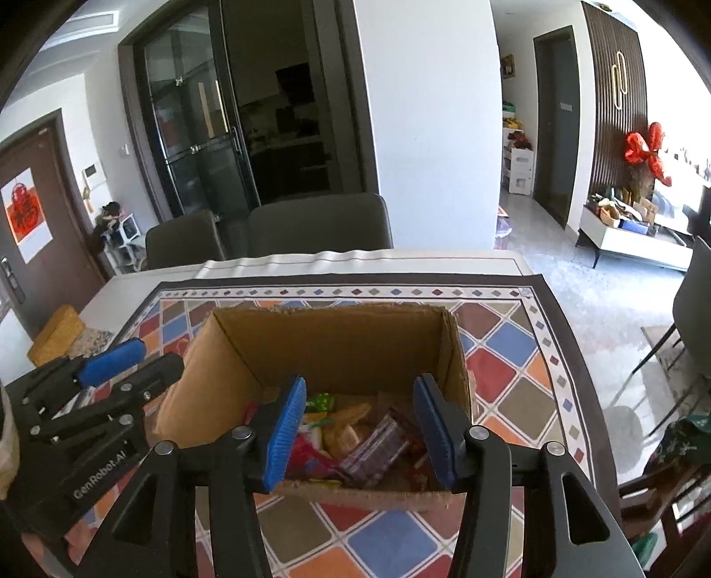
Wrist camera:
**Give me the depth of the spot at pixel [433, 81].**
Roughly 82.8 cm.

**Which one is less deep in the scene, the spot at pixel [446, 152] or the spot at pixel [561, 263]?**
The spot at pixel [446, 152].

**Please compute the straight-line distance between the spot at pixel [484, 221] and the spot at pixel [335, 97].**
Roughly 98.5 cm.

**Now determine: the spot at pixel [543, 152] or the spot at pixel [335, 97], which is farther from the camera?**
The spot at pixel [543, 152].

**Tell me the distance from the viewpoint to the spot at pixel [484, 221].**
Roughly 123.2 cm.

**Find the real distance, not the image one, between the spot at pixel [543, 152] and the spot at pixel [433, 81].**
Roughly 240.8 cm.

